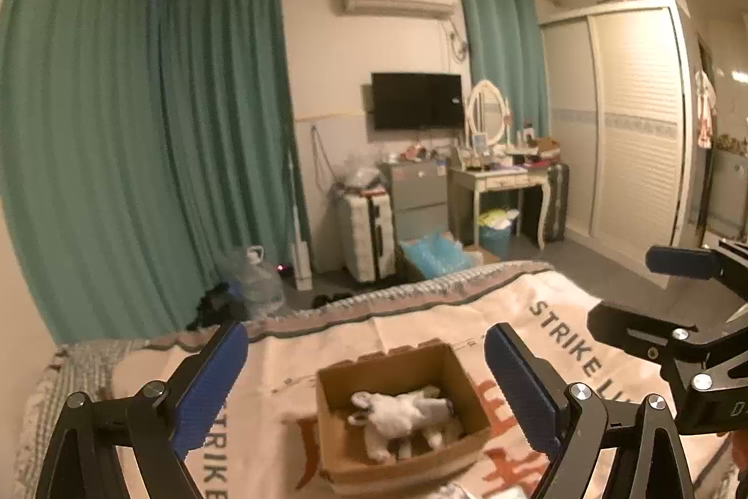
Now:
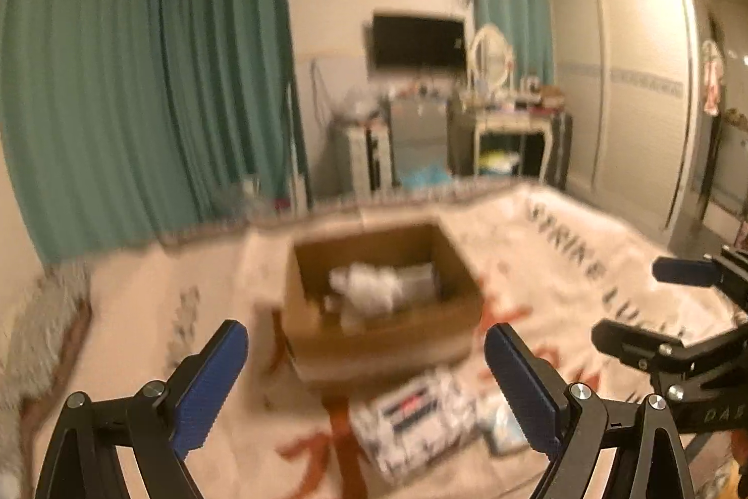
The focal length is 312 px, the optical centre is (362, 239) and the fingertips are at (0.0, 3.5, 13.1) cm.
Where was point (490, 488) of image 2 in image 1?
out of view
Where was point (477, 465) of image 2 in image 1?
out of view
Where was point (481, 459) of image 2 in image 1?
out of view
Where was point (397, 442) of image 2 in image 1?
out of view
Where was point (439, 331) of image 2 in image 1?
[451, 455]
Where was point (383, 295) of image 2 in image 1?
[403, 421]
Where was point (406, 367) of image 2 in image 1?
[424, 480]
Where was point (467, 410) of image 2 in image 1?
out of view
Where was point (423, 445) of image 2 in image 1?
out of view
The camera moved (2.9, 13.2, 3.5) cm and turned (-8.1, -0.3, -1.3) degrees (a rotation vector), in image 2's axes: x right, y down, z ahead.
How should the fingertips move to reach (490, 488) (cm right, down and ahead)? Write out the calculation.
In image 1: out of view, so can't triangulate
Estimated depth ~ 20.4 cm
Right of the camera ~ 12.0 cm
Down from the camera ~ 23.4 cm
Offset = (right, down, depth) - fingertips = (12.0, 23.4, 20.4) - (0.0, 3.5, 13.1) = (12.0, 19.9, 7.3) cm
Between the fingers? no
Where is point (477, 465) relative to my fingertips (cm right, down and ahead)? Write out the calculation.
In image 1: out of view, so can't triangulate
Estimated depth ~ 22.9 cm
Right of the camera ~ 11.2 cm
Down from the camera ~ 22.0 cm
Offset = (right, down, depth) - fingertips = (11.2, 22.0, 22.9) - (0.0, 3.5, 13.1) = (11.2, 18.5, 9.8) cm
Between the fingers? no
